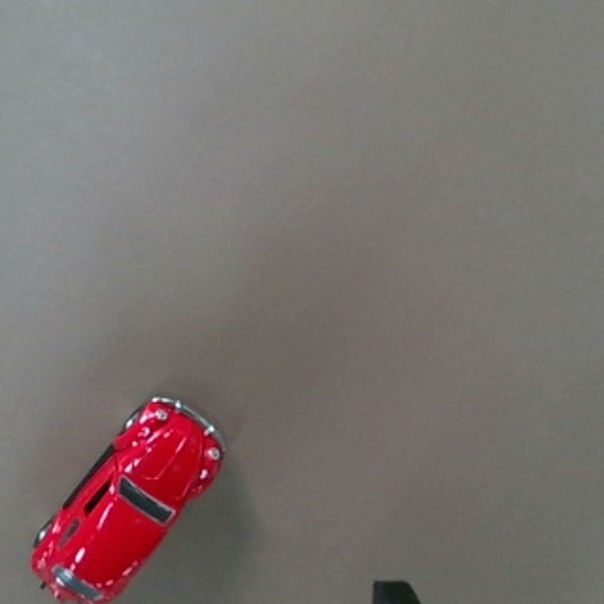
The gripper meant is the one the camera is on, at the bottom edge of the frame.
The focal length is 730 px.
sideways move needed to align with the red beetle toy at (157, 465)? left by 1.0 centimeters
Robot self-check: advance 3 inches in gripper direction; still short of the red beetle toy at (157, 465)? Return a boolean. true
